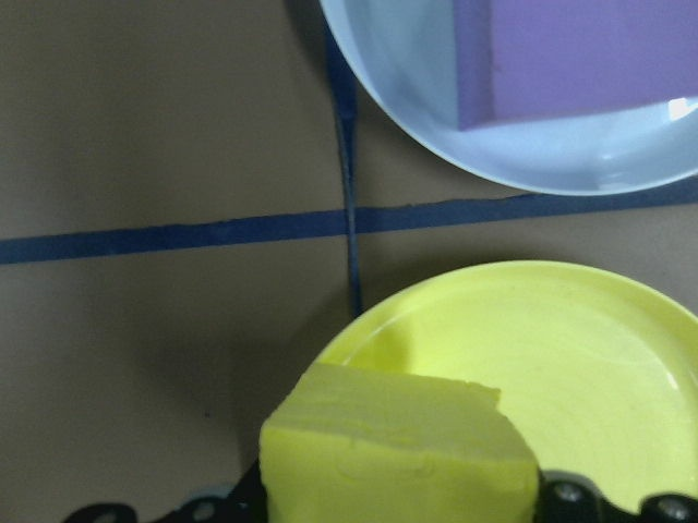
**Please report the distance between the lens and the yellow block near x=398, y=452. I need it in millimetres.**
Looks like 112 millimetres.

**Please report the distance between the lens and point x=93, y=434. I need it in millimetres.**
Looks like 226 millimetres.

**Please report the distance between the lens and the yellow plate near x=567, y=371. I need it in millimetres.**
Looks like 207 millimetres.

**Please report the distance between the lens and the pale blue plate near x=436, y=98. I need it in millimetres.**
Looks like 189 millimetres.

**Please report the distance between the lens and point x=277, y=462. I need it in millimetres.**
Looks like 116 millimetres.

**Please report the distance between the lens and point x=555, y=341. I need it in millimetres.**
Looks like 205 millimetres.

